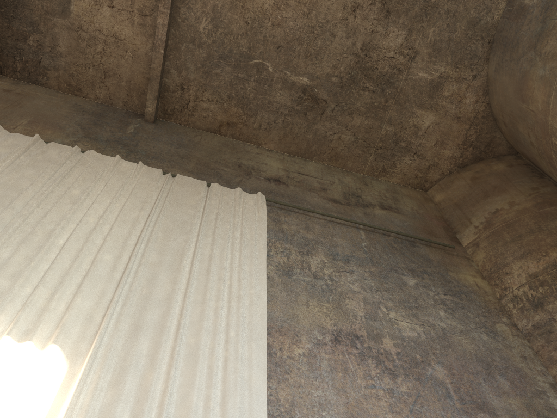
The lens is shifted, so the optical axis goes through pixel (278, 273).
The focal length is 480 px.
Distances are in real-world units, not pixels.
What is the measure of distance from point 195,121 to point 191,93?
57cm

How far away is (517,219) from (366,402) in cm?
558

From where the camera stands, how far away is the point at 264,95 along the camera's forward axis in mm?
9887

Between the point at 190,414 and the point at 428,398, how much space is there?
2718 millimetres

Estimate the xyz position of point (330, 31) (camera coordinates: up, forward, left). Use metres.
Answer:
(4.69, 9.25, -1.02)

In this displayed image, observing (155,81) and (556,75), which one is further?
(155,81)

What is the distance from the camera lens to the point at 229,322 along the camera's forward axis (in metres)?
5.09

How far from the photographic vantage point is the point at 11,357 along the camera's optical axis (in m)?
3.96

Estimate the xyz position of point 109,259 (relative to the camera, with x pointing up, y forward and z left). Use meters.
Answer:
(0.16, 5.40, 1.91)

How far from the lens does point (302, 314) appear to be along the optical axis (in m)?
5.87

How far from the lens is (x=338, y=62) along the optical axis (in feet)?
31.4

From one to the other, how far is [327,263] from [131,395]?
385cm

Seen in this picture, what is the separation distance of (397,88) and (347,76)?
1.09 metres

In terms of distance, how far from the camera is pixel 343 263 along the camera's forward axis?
23.7 feet

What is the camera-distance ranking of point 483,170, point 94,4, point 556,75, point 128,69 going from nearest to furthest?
point 556,75 < point 94,4 < point 128,69 < point 483,170

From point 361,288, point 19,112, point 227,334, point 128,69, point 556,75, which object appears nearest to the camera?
point 227,334

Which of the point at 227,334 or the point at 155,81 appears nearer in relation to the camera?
the point at 227,334

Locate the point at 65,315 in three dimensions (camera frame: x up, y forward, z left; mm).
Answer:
(-392, 4491, 2006)

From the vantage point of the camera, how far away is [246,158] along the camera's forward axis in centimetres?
965

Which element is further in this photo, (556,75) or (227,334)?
(556,75)

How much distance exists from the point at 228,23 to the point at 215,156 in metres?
2.53

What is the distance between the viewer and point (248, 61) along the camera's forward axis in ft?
31.2

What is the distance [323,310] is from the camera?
6.06 meters
